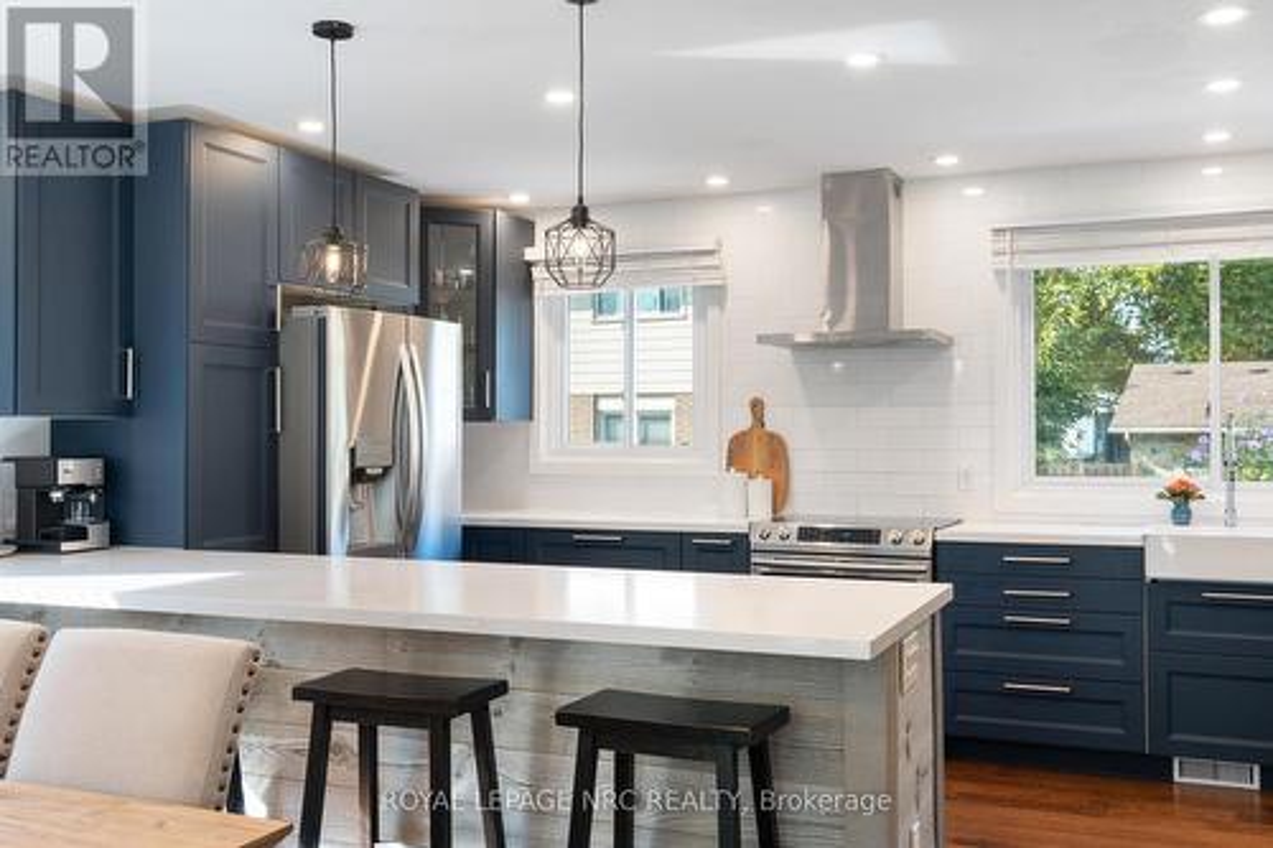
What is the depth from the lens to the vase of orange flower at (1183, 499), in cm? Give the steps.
Edge pixels: (1194, 478), (1171, 523)
Actual size parallel to the image plane: about 19.7 cm
Size in the image = sqrt((1194 - 1171)^2 + (523 - 478)^2) = 51 px
Focal length: about 1240 px
Distance from the camera = focal length * actual size / size in the image = 1240 * 19.7 / 51 = 479.0 cm
